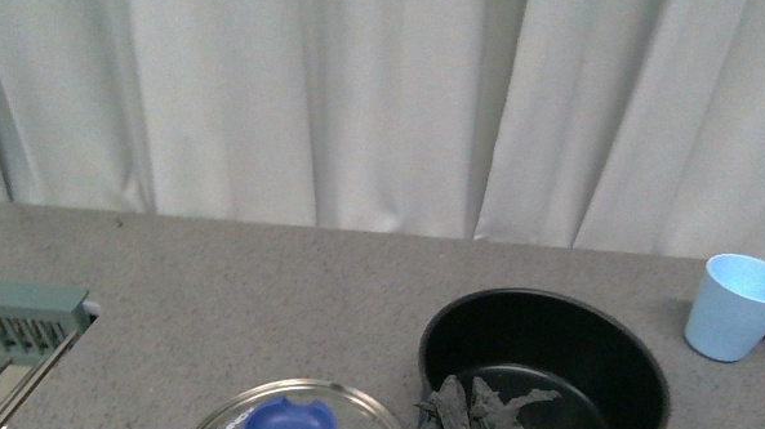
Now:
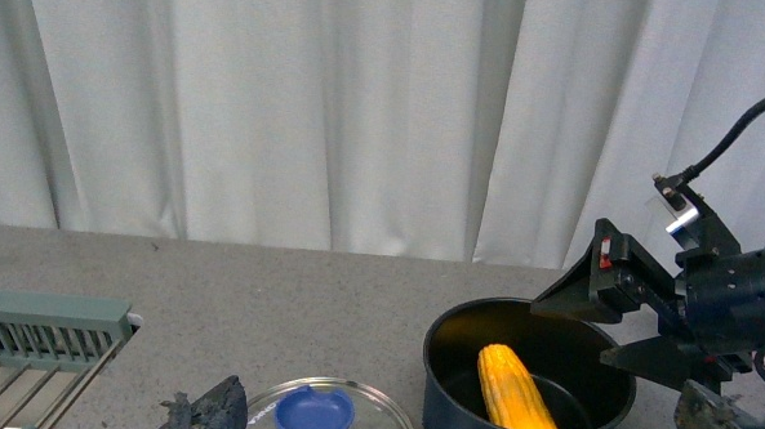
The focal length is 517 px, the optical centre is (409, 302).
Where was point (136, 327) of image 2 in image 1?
[93, 317]
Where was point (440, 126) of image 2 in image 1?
[439, 86]
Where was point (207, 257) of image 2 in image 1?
[177, 234]
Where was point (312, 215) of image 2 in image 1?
[295, 188]
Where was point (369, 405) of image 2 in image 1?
[356, 412]
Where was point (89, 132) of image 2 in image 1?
[34, 90]
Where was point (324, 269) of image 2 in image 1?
[308, 249]
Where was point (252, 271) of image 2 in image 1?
[227, 251]
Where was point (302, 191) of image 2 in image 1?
[282, 160]
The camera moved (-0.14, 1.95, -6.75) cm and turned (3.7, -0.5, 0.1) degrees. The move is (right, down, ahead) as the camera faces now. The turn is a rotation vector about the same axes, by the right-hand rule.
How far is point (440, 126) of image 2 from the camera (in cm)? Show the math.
Same point in image 1: (439, 86)
Lens distortion: small
With the camera's turn undone = (439, 86) rotated by (-3.7, 0.5, -0.1) degrees = (442, 124)
Parallax in x = 442 - 440 = 2 px, too small to triangulate
Estimated depth ≈ 60.4 cm
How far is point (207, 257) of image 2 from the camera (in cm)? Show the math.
Same point in image 1: (177, 234)
Lens distortion: small
With the camera's turn undone = (177, 234) rotated by (-3.7, 0.5, -0.1) degrees = (184, 268)
Parallax in x = 184 - 207 = -23 px
Pixels from centre = 184 - 409 = -225 px
Depth = (focal length · move right - pixels from centre · move ahead) / parallax = (517 · (-0.14) - (-225) · (-6.75)) / (-23) = (-72.38 - 1518.75) / (-23) = -1591.13 / (-23) = 69.2 cm
